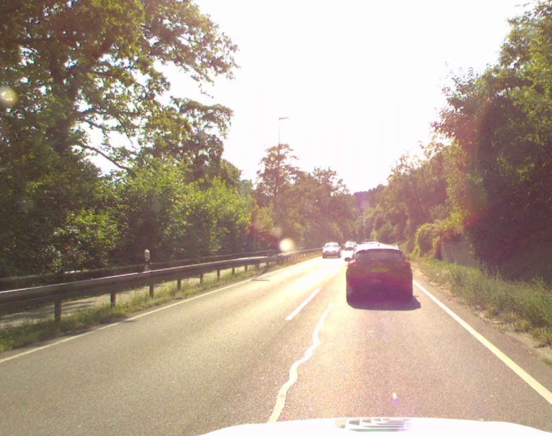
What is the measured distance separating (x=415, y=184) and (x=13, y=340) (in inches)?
1985

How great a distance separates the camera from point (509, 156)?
15013 millimetres

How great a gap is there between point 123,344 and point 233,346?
1749 millimetres

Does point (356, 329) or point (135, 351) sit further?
point (356, 329)

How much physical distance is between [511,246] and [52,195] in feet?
54.1

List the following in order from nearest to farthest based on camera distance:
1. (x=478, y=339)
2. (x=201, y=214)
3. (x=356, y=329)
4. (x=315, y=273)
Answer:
(x=478, y=339), (x=356, y=329), (x=315, y=273), (x=201, y=214)

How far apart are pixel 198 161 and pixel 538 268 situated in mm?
35496

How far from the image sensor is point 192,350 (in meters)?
7.09

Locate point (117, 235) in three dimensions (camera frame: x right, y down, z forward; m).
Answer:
(-5.38, 0.66, 18.38)

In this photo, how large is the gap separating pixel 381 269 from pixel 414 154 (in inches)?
1834

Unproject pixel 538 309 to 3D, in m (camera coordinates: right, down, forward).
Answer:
(4.47, 1.52, 7.33)

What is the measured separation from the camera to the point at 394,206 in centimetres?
5709

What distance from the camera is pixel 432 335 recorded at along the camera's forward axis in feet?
24.3

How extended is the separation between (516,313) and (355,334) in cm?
355

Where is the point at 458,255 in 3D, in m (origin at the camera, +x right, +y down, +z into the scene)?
(10.15, 1.99, 24.78)

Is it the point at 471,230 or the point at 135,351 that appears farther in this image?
the point at 471,230

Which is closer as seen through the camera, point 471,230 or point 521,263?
point 521,263

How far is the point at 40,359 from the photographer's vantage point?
23.0 ft

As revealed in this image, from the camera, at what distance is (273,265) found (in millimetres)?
28584

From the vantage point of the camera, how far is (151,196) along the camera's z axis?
2259 cm

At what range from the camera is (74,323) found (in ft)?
32.1

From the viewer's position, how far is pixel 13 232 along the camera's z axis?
14.5 meters

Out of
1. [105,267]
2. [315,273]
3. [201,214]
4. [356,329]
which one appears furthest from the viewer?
[201,214]
